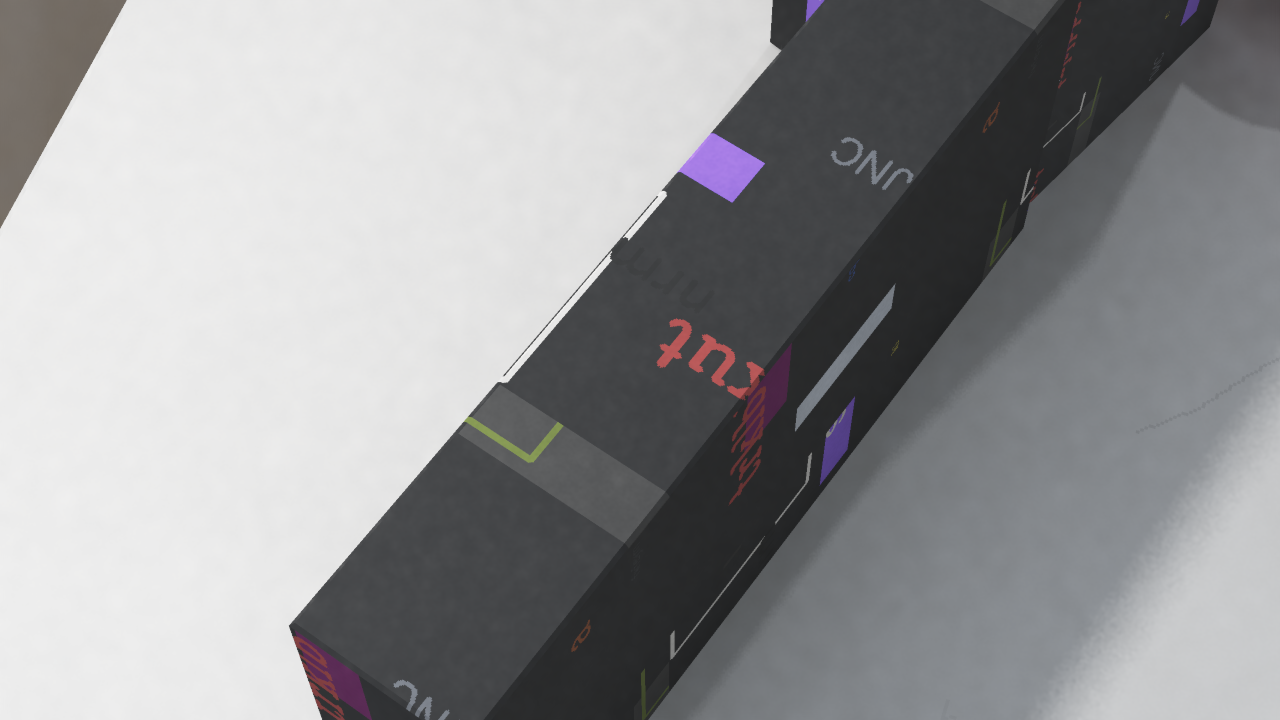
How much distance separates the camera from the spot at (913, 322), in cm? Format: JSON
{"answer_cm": 47.9}
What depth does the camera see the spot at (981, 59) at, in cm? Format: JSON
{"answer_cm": 43.4}
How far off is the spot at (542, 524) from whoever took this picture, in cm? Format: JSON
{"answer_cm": 38.9}
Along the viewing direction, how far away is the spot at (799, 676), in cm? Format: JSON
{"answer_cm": 47.2}
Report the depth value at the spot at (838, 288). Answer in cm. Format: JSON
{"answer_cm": 41.3}
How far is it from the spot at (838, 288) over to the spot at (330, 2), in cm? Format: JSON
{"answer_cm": 19.1}
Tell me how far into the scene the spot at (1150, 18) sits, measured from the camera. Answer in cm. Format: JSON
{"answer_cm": 50.7}
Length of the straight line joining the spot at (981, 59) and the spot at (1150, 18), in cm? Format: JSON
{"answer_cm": 8.8}
